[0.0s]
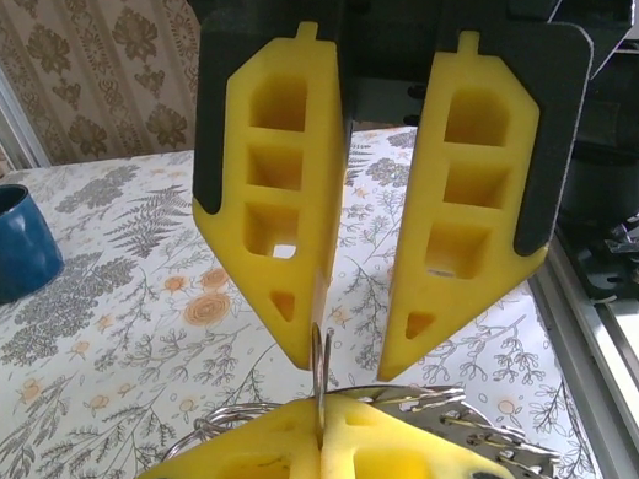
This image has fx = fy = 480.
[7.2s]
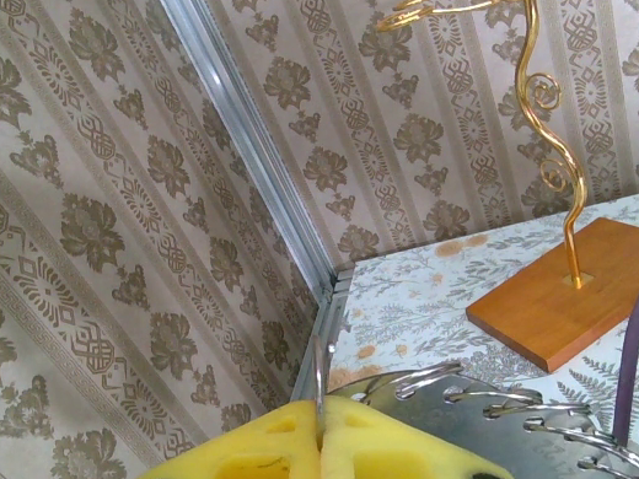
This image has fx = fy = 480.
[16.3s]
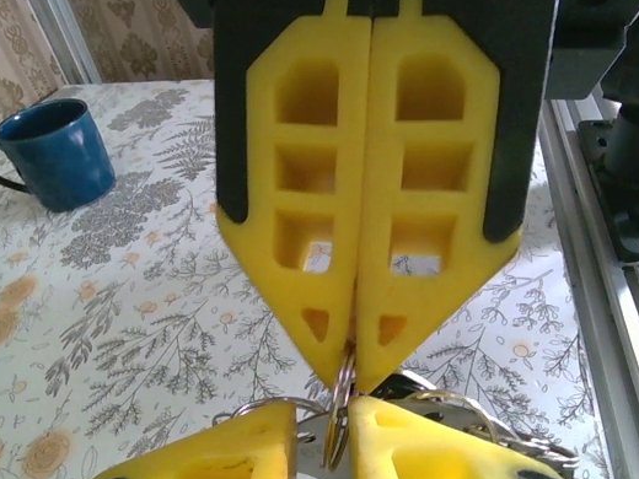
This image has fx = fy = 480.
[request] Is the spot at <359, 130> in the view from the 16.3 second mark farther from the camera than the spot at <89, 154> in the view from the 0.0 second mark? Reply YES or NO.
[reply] NO
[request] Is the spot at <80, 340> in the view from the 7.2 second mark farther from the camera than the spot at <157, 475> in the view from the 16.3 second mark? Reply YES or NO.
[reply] YES
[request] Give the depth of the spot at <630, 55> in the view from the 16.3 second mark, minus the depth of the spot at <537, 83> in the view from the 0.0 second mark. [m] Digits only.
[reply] 0.245
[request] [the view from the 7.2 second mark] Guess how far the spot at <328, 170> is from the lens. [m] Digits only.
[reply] 0.716
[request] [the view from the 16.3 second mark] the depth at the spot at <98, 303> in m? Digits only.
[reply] 0.378
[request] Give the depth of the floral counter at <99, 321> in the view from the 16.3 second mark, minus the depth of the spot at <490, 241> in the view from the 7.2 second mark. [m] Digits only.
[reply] -0.307
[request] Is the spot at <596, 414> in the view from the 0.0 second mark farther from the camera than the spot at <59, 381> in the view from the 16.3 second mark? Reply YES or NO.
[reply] NO
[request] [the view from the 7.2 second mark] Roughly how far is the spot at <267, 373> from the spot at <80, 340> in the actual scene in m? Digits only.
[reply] 0.280
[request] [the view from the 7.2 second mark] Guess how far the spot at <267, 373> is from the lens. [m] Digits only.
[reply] 0.608
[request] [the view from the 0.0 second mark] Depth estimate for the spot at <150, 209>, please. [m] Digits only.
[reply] 0.563
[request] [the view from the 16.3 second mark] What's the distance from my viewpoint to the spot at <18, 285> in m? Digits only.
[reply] 0.407
